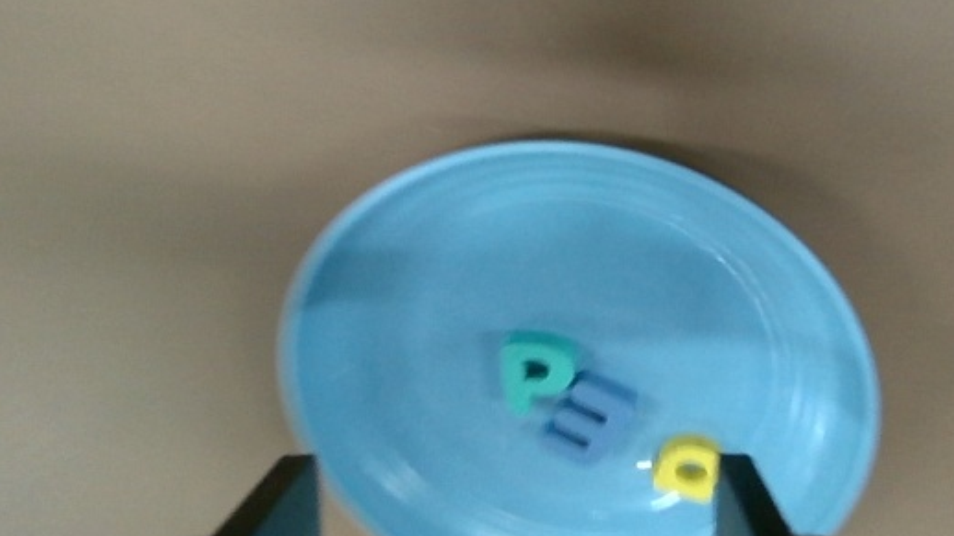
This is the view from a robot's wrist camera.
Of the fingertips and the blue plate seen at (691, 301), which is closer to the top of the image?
The blue plate seen at (691, 301).
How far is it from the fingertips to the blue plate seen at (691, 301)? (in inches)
Roughly 3.7 inches.
